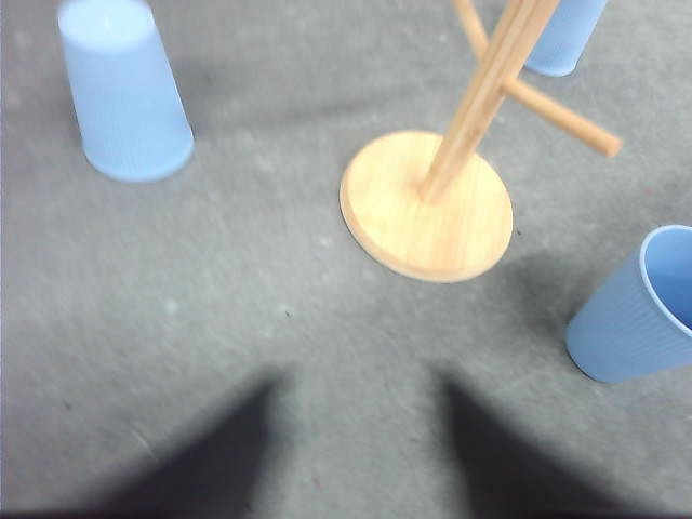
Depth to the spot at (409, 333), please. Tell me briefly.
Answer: Maybe 365 millimeters.
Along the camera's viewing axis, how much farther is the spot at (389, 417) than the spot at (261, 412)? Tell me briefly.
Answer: Just about 229 millimeters.
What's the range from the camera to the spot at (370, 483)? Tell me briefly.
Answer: Maybe 307 millimeters.
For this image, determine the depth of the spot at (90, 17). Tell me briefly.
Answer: About 310 millimeters.
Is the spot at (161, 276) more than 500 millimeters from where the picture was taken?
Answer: nope
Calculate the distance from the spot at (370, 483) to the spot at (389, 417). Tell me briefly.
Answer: roughly 43 millimeters
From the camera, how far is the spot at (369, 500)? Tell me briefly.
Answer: About 303 millimeters from the camera.
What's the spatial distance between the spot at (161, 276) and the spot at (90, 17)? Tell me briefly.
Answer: Around 173 millimeters, point to point.
